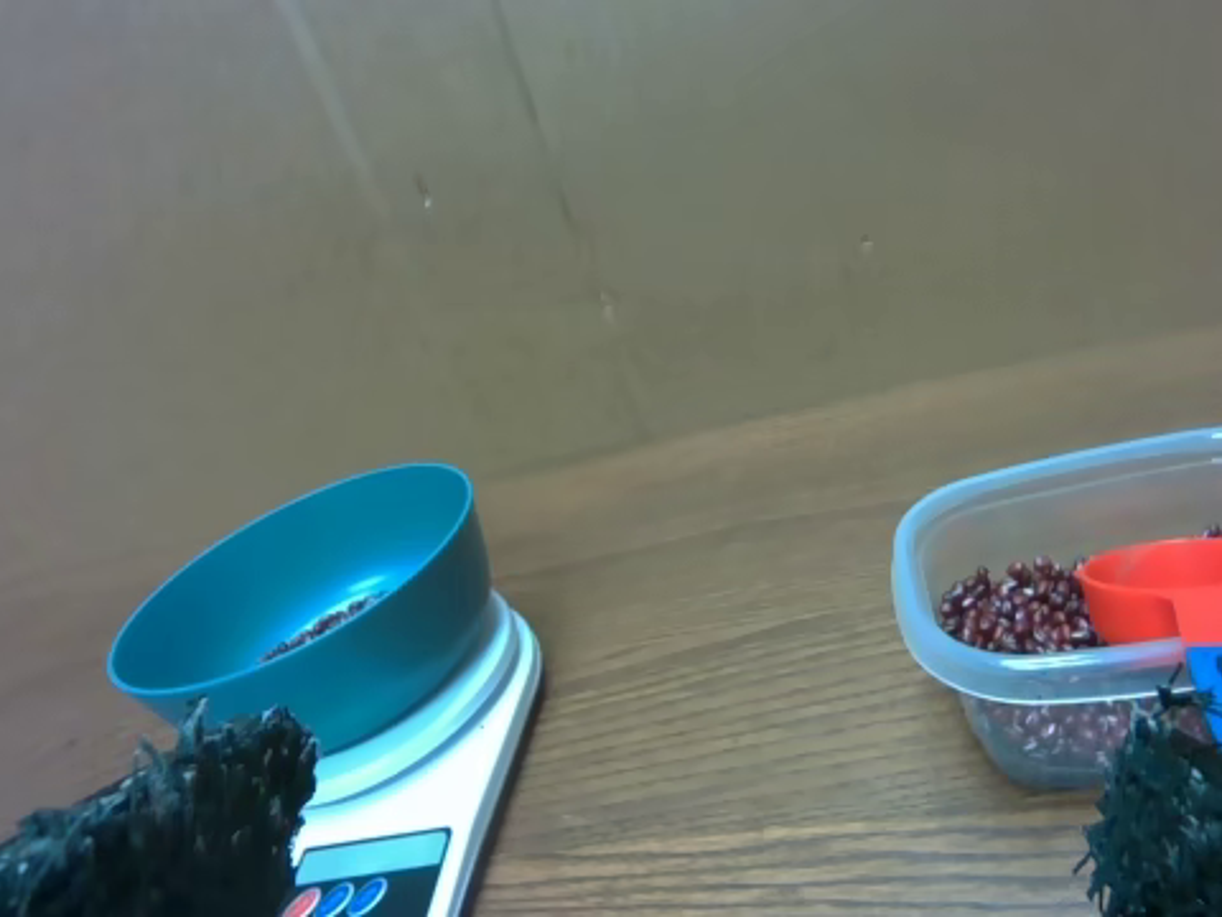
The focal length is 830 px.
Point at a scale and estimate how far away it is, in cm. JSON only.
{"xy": [393, 841], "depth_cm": 32.2}
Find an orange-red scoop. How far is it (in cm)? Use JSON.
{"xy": [1218, 599], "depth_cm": 24.2}
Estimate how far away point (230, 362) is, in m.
0.661
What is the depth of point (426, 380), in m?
0.649
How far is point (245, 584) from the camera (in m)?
0.429
